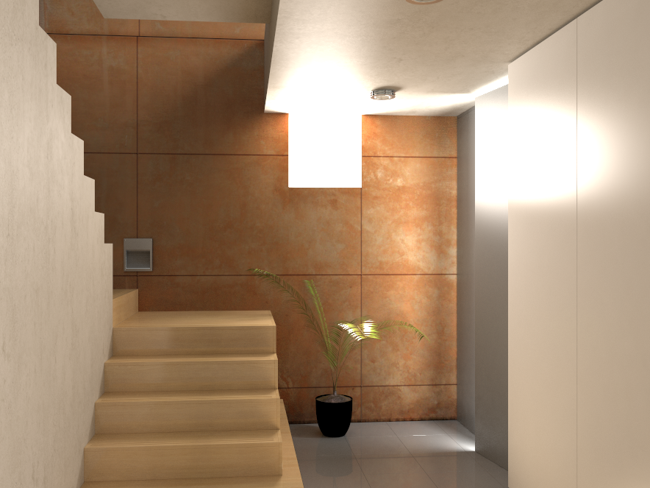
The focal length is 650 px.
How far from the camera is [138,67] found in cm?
515

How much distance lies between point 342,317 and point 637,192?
307cm

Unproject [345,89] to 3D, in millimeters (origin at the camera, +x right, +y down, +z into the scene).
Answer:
(143, -1063, 4495)

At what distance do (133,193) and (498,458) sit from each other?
333 cm

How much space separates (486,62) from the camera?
12.7 ft

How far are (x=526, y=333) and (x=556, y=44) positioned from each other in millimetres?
1514

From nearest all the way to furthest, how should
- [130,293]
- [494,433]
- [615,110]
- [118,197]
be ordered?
1. [615,110]
2. [494,433]
3. [130,293]
4. [118,197]

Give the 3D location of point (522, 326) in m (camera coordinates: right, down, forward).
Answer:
(1.10, 0.46, 3.65)

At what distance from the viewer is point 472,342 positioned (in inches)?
200

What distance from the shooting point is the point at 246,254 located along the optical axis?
5254mm

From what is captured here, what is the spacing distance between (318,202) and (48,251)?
110 inches

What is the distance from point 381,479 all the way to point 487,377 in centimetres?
103

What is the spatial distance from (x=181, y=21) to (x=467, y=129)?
2.47 metres

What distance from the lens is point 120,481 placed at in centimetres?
342

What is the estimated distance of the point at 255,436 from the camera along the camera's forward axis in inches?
144

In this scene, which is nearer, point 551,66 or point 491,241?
point 551,66

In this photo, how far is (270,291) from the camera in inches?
208

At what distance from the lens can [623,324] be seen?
2.68 meters

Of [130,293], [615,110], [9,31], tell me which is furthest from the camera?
[130,293]

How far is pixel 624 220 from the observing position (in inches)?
105

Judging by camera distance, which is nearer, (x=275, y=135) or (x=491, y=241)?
(x=491, y=241)

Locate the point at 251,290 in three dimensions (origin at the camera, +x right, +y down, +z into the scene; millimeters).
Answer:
(-592, 374, 5259)

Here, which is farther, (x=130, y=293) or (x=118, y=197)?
(x=118, y=197)
